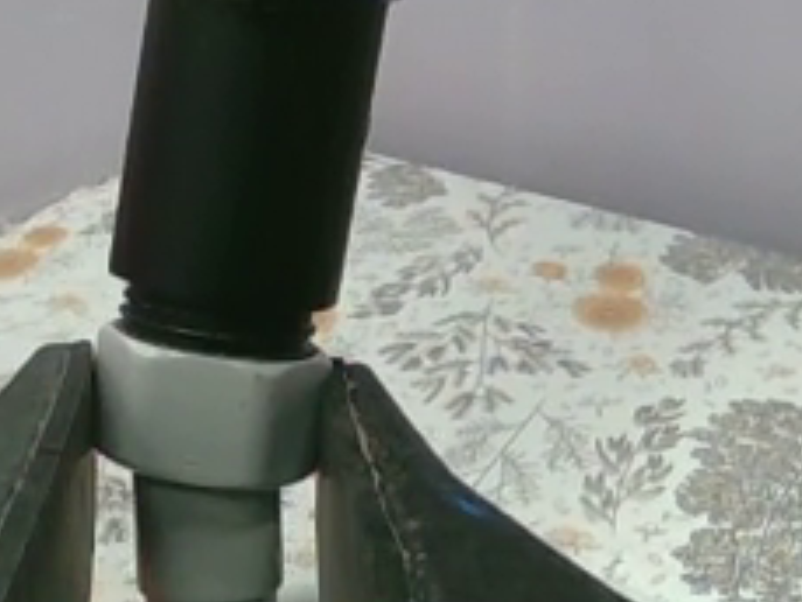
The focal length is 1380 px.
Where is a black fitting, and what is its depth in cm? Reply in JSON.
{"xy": [253, 103], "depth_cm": 13.2}
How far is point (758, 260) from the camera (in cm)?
77.6
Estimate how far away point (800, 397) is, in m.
0.654
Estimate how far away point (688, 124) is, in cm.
83.8
